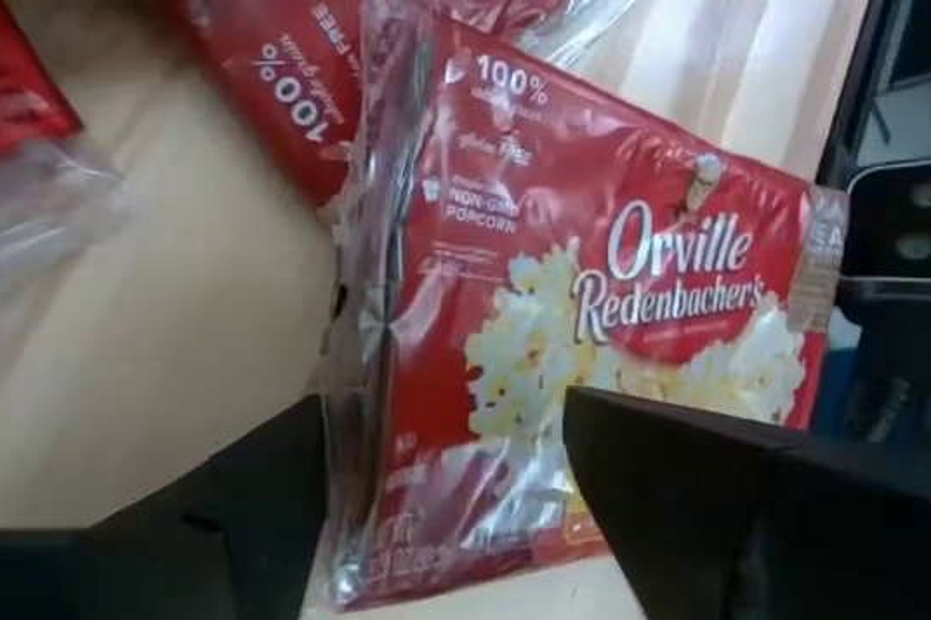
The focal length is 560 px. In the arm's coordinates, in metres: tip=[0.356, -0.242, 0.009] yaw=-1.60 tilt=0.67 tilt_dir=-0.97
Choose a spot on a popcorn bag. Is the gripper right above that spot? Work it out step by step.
Popcorn bag: at (596, 254)
Spot straight below the gripper: (442, 416)
Offset right in the image ≈ 0.032 m
Offset up in the image ≈ 0.033 m
Image right, in the arm's axes = (cos(yaw), sin(yaw)) = (cos(-1.60), sin(-1.60)) = (-0.029, -1.000)
Image up, in the arm's axes = (-sin(yaw), cos(yaw)) = (1.000, -0.029)
Move = offset right × image right + offset up × image up = 0.032 × (-0.029, -1.000) + 0.033 × (1.000, -0.029) = (0.032, -0.033) m
New position = tip + move = (0.356, -0.242) + (0.032, -0.033) = (0.388, -0.275) m
Distance to move = √(0.032² + (-0.033)²) = 0.046 m
Lined up (within 0.02 m)? 0.046 ≥ 0.02, so no
